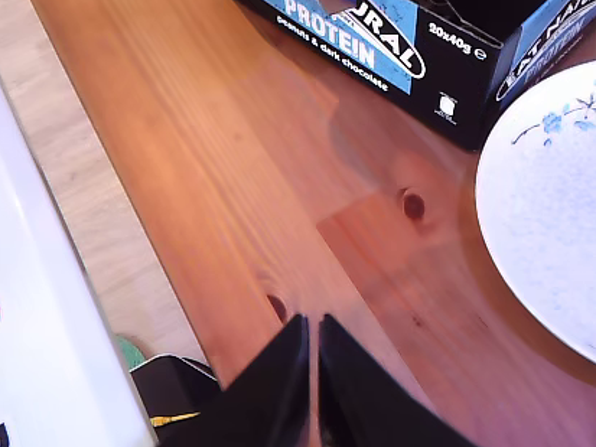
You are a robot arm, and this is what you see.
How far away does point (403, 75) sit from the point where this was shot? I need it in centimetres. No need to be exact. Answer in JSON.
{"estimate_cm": 38}

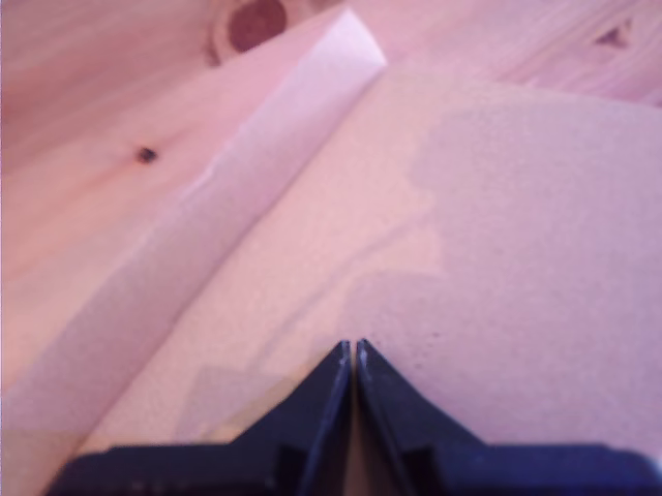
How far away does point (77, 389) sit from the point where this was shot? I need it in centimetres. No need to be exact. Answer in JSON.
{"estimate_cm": 17}

